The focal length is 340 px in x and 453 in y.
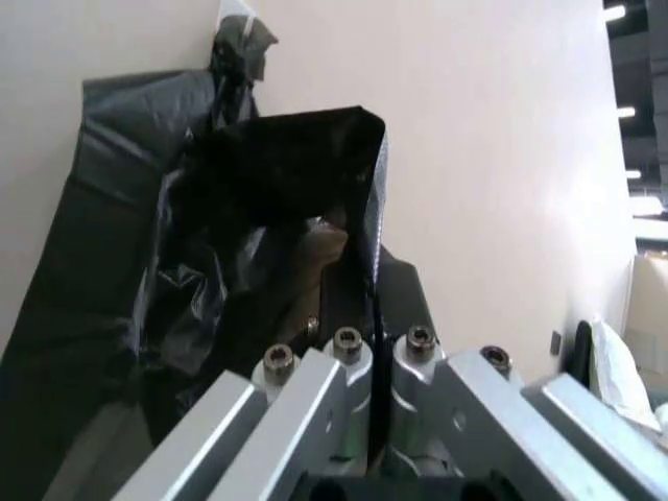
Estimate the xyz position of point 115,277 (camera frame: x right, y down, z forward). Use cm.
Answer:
(-21.9, 1.8, 34.2)

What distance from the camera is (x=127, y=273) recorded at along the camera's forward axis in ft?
1.136

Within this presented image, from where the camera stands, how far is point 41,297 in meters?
0.314

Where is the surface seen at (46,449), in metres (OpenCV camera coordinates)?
(-0.268, 0.138, 0.317)

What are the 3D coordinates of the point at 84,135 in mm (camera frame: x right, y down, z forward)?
(-235, -85, 320)

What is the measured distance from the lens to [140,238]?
35.2 centimetres

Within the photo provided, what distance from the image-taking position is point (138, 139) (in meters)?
0.343

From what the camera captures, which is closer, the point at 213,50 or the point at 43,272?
the point at 43,272

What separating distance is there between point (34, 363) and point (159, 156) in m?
0.184

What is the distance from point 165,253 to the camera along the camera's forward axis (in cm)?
35.8

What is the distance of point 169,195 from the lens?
359mm

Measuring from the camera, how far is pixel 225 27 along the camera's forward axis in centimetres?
44.7

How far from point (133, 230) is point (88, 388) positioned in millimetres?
124

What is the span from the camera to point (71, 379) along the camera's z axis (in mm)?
324

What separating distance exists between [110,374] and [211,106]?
0.785ft

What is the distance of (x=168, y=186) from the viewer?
1.172 ft

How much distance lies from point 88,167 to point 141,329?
0.426 feet

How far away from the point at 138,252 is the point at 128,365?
88 mm
